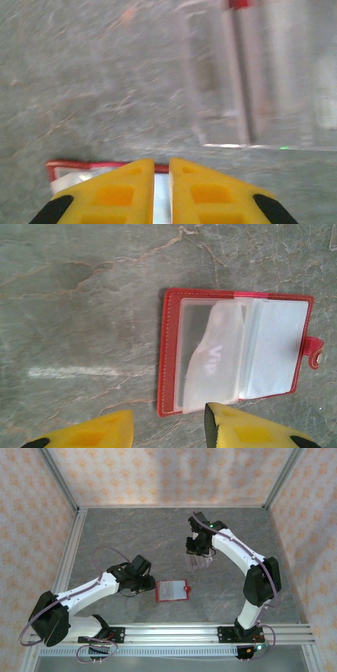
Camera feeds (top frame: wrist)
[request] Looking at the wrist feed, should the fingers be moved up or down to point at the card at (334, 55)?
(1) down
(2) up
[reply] 2
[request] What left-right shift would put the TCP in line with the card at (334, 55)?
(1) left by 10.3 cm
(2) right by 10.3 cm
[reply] 2
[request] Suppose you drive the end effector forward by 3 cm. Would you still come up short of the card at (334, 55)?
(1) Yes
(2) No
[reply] 1
